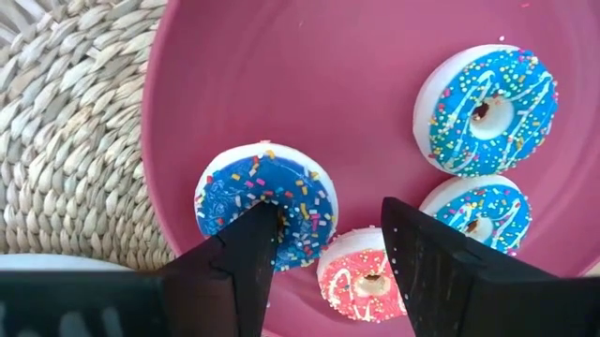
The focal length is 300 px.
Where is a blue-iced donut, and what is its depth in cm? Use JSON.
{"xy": [478, 141], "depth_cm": 10.8}
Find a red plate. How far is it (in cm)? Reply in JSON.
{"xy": [296, 73], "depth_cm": 10.6}
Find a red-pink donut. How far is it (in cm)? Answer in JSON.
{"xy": [354, 274], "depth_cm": 12.6}
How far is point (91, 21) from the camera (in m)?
0.10
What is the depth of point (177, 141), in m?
0.10
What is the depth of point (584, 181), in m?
0.12
